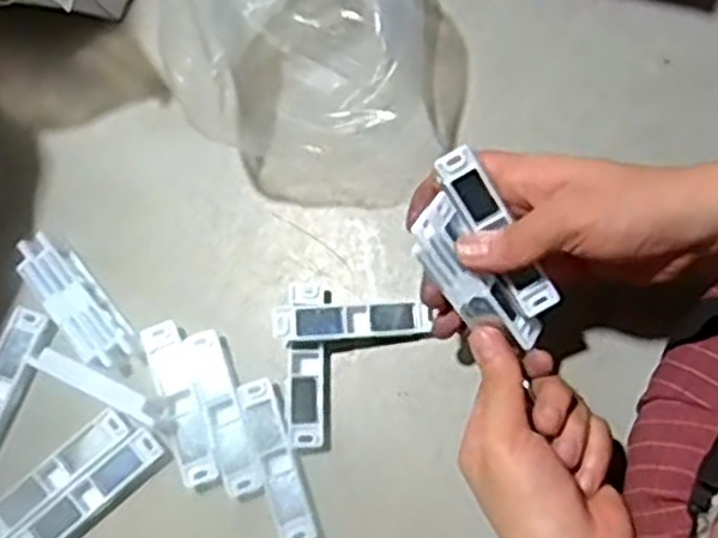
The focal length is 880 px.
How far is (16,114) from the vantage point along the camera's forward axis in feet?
1.933

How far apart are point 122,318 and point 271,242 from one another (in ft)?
0.312

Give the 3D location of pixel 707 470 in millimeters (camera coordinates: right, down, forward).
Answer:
(151, 87, 364)

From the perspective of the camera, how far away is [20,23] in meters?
0.609

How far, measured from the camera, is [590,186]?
399mm

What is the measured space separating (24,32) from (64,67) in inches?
1.56

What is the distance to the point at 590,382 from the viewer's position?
50.3 cm

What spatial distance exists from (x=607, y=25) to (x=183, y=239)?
299 mm

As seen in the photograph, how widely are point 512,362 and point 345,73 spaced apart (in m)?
0.218

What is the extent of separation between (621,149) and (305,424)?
0.255 meters

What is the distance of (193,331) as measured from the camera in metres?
0.544

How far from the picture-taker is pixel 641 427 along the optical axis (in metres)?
0.424

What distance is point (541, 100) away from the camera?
0.545 meters

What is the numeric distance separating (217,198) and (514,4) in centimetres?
22.6

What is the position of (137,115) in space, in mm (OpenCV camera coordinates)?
(-136, -98, 579)

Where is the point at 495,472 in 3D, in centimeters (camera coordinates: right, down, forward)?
(6.6, 9.5, 41.1)

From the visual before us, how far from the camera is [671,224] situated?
1.270ft

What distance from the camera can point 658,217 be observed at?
38.8 centimetres
